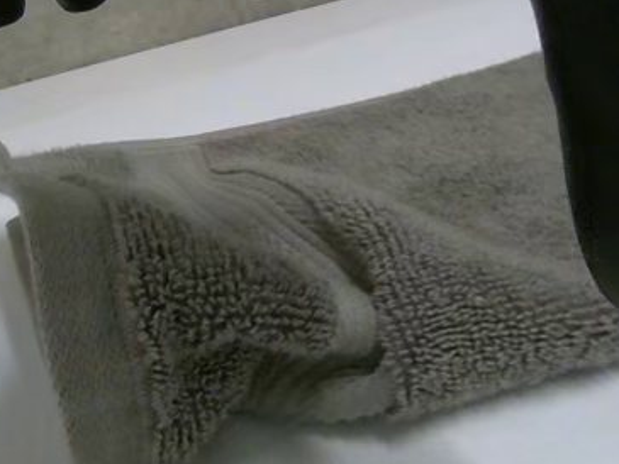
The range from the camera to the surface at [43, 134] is 48cm.
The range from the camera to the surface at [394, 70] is 48cm.
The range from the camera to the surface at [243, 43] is 61cm.
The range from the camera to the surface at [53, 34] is 60cm.
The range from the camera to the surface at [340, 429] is 23cm.
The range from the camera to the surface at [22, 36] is 59cm.
